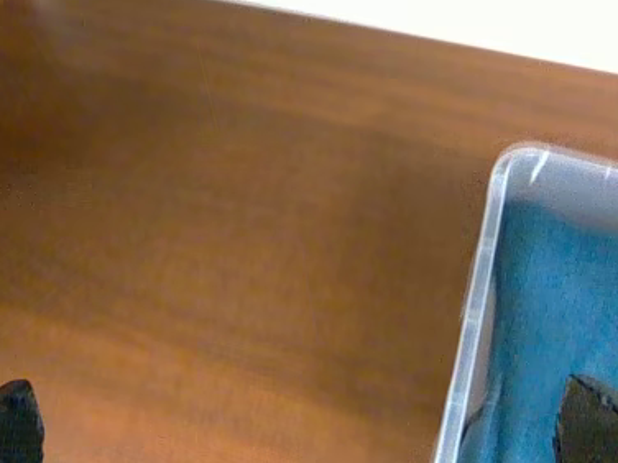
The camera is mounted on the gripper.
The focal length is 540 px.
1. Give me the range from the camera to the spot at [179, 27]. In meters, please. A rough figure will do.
About 0.64 m from the camera.
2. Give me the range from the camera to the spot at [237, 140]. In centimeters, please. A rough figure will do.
55 cm from the camera.
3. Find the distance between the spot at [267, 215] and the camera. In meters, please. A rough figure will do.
Depth: 0.51 m.
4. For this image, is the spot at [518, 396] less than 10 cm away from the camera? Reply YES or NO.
NO.
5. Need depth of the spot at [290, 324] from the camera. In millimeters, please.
The depth is 462 mm.
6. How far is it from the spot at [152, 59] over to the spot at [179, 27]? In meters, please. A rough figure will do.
Just about 0.06 m.
